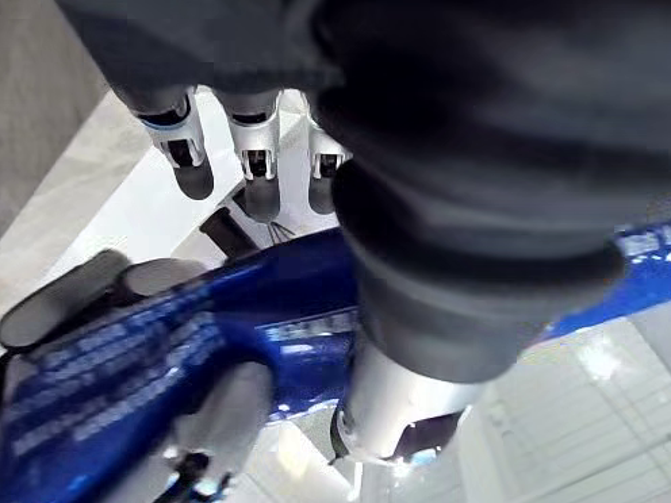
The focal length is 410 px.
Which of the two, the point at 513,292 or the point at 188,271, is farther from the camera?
the point at 188,271

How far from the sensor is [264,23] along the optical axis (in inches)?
2.84

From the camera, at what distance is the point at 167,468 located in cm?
8.5

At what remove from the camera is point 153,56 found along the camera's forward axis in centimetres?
8.6

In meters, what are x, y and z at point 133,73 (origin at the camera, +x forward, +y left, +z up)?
(0.096, 0.047, 0.041)

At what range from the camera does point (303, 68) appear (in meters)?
0.08

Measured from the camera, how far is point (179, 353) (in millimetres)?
96

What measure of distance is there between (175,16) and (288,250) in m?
0.07

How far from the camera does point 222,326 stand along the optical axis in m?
0.11

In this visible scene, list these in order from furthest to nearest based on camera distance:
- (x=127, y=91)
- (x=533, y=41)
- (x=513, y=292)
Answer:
(x=127, y=91)
(x=513, y=292)
(x=533, y=41)

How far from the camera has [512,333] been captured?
0.09 metres

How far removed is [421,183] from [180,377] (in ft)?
0.23

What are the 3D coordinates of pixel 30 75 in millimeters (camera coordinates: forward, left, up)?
(205, 155, 89)

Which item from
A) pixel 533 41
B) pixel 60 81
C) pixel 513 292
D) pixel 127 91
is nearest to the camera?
pixel 533 41

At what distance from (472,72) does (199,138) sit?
0.456 ft

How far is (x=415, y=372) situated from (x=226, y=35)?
0.269 ft

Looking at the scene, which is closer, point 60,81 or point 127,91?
point 127,91

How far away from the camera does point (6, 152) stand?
22.0cm

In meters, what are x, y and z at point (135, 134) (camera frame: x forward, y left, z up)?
(0.257, 0.126, 0.073)

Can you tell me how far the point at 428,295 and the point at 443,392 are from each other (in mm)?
37

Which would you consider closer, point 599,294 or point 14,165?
point 599,294

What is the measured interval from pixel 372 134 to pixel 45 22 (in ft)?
0.70

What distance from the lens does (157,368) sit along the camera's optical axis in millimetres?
92
